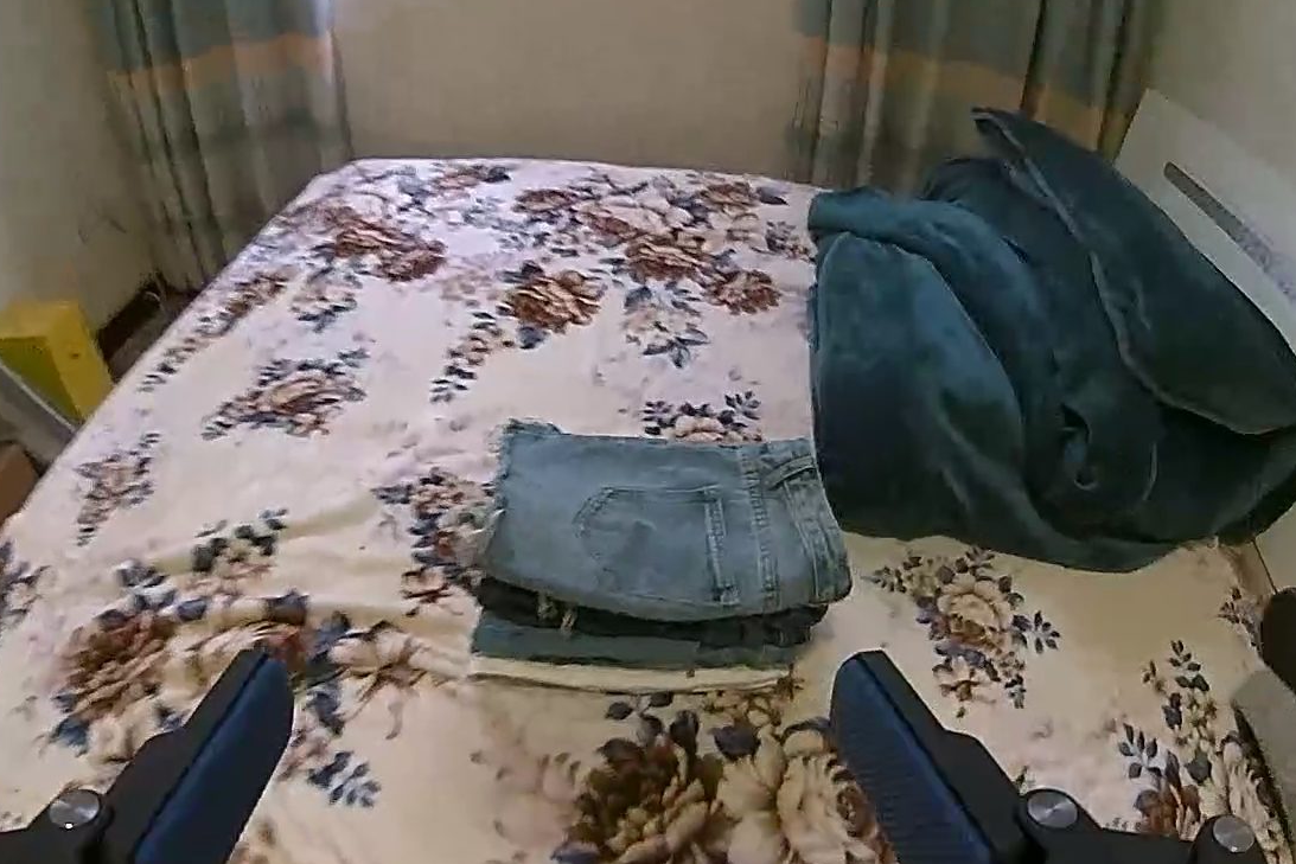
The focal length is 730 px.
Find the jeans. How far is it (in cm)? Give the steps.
Position in the image: (627, 526)
Edges: (489, 521), (843, 544)
Apparent span = sqrt((843 - 489)^2 + (544 - 521)^2) = 355 px
Actual span: about 32.9 cm
Depth = focal length * actual span / apparent span = 730 * 32.9 / 355 = 67.7 cm
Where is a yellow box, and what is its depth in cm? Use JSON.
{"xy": [42, 339], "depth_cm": 151.6}
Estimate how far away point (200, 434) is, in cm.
102.3
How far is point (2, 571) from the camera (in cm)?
84.2
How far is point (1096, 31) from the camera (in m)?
1.185
